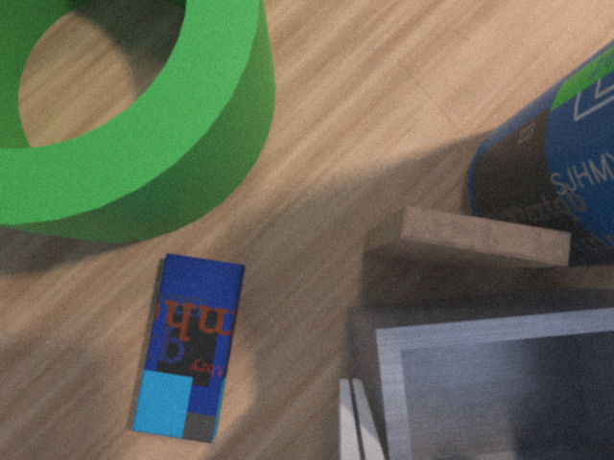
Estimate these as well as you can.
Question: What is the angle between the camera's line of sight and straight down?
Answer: 7 degrees

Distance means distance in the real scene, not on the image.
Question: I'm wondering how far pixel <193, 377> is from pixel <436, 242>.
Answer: 8.5 cm

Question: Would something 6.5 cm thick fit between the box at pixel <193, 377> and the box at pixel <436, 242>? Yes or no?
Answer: No

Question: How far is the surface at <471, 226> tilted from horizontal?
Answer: 0 degrees

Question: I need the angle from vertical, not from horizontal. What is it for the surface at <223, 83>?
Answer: 90 degrees

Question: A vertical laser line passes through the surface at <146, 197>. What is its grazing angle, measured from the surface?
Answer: 0 degrees

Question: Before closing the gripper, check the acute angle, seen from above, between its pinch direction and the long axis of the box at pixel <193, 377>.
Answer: 82 degrees

